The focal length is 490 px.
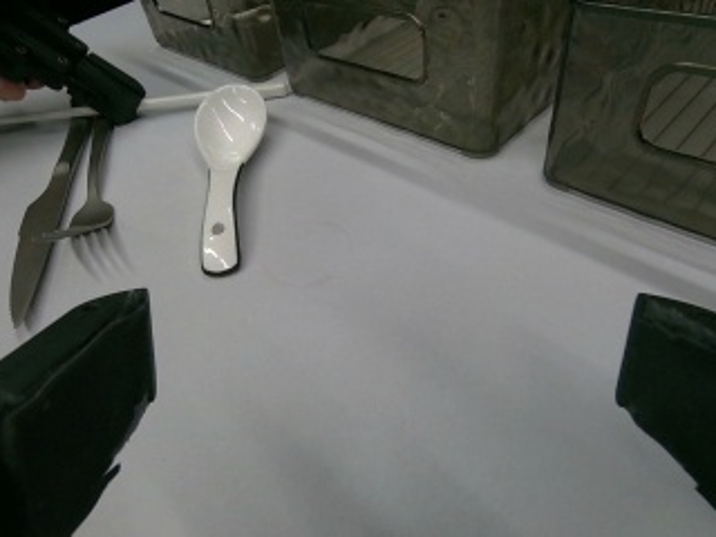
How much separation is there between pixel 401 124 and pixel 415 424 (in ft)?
0.544

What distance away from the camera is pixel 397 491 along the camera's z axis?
137 millimetres

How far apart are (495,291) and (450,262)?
2.2 cm

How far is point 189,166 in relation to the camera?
27.1cm

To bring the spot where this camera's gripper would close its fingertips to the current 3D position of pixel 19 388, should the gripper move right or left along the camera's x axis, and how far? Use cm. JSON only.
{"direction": "left", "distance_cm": 4.4}

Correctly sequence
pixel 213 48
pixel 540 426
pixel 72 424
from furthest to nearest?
pixel 213 48 → pixel 540 426 → pixel 72 424

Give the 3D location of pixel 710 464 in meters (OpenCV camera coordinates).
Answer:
(0.050, 0.028, 0.072)

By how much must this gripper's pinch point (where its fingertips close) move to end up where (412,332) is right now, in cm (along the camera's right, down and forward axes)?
(1.6, 1.6, 6.1)

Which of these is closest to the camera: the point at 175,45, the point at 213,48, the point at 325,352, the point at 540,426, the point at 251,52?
the point at 540,426

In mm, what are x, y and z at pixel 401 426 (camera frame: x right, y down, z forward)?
(13, 49, 150)

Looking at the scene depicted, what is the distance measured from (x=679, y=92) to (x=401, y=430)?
0.231 meters

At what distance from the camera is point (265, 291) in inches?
7.77

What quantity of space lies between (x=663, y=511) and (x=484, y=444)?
0.045m

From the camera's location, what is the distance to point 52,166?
0.968 ft

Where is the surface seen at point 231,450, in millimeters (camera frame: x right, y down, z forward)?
(-40, 58, 152)

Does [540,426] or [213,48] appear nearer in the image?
[540,426]

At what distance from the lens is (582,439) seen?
0.459ft

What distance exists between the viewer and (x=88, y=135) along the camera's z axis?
1.033 feet

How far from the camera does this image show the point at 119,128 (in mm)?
317

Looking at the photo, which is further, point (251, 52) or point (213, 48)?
point (213, 48)

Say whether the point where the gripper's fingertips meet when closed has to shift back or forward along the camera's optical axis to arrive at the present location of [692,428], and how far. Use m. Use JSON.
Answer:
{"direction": "back", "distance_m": 0.039}

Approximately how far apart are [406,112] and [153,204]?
5.53 inches

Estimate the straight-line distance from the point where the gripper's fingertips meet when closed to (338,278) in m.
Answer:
0.085

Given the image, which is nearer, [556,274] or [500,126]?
[556,274]

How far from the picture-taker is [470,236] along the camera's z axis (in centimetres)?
20.2

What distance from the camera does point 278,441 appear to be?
0.152 metres

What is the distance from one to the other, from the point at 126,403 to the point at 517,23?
0.210m
